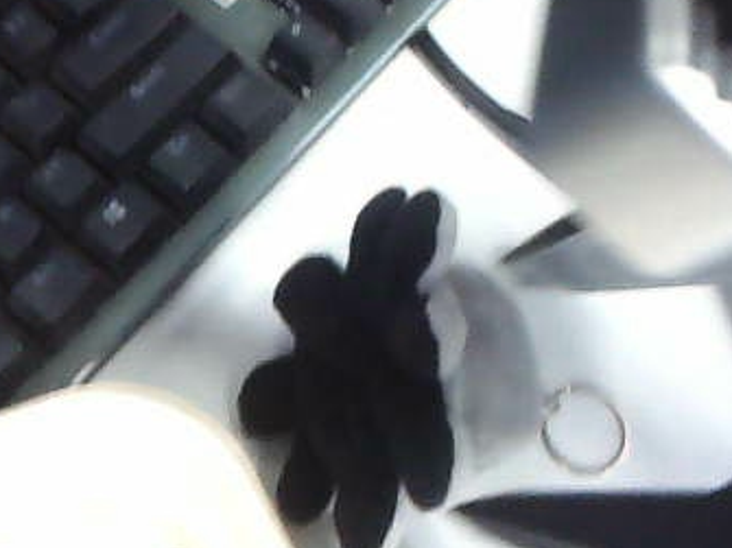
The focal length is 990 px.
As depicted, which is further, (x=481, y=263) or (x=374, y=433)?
(x=481, y=263)

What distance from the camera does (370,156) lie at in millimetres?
313

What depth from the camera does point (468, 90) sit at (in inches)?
12.63

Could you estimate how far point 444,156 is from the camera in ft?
1.03

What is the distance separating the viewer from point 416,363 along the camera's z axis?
0.22m

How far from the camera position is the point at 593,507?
0.18 metres

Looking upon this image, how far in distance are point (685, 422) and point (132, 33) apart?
0.628ft

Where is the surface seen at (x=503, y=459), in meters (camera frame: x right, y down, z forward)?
(0.033, 0.044, 0.244)

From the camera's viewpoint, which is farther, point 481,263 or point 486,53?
point 486,53

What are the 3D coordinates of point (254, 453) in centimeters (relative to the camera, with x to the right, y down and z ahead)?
(-3.1, 4.9, 27.7)

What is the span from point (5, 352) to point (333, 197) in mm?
109

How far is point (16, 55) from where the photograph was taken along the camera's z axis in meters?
0.27

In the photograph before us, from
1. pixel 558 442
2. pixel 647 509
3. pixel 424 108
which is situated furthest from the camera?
pixel 424 108

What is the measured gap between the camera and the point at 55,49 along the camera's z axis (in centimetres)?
26.9

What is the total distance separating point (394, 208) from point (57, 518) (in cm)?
11.6

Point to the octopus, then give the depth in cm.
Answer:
[370, 374], 24.4 cm

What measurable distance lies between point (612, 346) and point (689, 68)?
21.1 centimetres

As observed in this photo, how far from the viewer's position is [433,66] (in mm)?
325
